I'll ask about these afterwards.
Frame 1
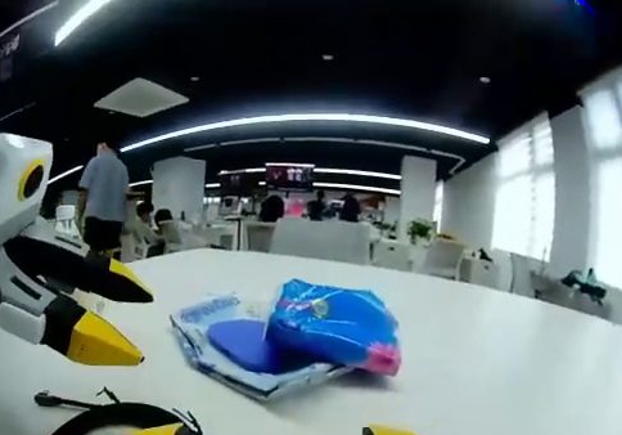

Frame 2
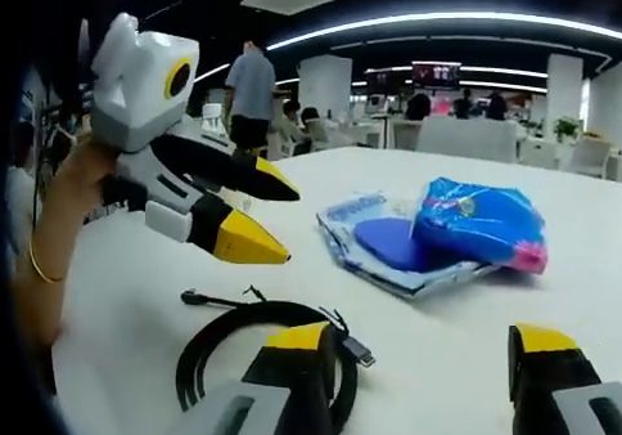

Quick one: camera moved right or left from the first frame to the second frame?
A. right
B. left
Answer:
B.
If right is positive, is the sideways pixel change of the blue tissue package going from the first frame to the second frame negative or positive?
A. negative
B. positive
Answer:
B.
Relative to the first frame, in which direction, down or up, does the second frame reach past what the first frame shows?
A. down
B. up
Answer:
A.
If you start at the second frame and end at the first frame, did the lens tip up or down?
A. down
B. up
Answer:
B.
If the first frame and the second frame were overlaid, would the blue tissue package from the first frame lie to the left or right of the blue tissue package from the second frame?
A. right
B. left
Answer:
B.
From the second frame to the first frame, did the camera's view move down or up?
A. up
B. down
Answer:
A.
